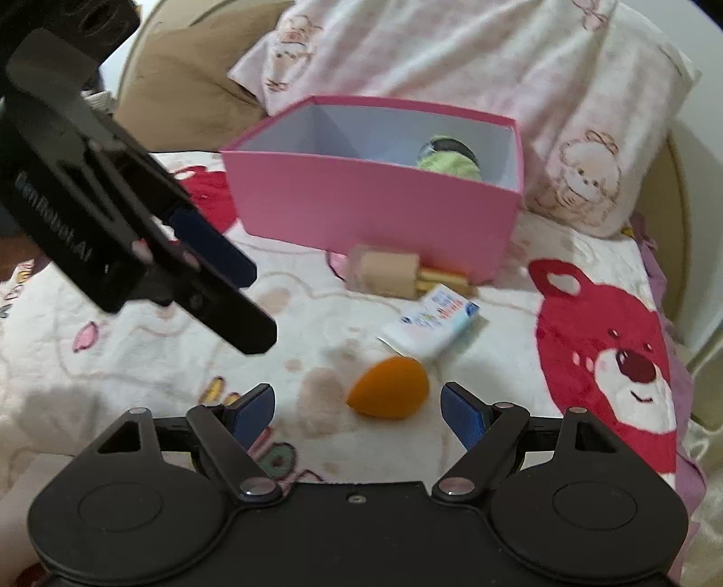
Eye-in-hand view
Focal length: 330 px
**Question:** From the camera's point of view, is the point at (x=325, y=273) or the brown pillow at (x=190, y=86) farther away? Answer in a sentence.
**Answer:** Of the brown pillow at (x=190, y=86) and the point at (x=325, y=273), the one sitting further away is the brown pillow at (x=190, y=86).

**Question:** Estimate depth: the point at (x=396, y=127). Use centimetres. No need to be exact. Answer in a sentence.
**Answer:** The point at (x=396, y=127) appears at a camera distance of 40 centimetres.

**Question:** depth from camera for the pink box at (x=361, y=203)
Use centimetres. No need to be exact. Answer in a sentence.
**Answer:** The distance from the camera to the pink box at (x=361, y=203) is 28 centimetres.

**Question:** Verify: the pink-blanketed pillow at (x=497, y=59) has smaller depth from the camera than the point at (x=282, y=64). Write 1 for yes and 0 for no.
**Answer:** 1

